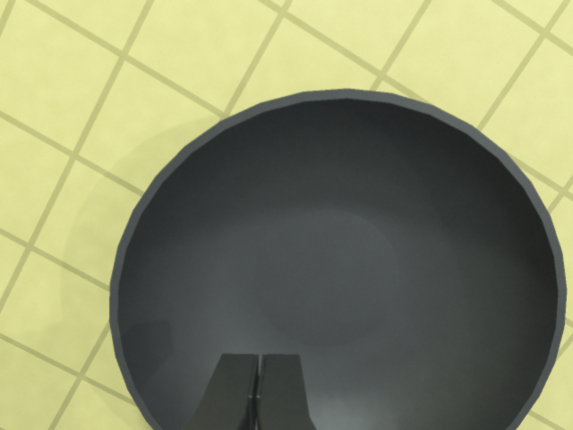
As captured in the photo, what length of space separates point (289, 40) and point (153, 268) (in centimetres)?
10.3

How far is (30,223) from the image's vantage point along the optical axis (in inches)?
7.88

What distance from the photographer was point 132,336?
17.2 cm

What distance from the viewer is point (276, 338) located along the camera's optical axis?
0.684 ft

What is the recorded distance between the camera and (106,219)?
200 millimetres

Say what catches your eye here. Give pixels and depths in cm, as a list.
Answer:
- bowl (344,267): 20.1 cm

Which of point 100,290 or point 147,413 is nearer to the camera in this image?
point 147,413

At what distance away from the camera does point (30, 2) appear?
180 mm

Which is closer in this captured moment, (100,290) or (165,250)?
(165,250)

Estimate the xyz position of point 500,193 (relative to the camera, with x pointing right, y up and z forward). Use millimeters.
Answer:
(75, 8, 166)

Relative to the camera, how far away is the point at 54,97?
0.617 feet

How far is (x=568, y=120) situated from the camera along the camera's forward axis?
0.191m

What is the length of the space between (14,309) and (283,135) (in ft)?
0.476

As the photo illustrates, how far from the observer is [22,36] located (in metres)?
0.183

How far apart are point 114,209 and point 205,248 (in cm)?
4.4

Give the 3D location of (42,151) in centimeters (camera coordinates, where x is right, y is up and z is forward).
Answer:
(-10.1, 2.6, 19.3)

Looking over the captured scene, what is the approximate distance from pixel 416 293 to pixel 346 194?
0.176 ft
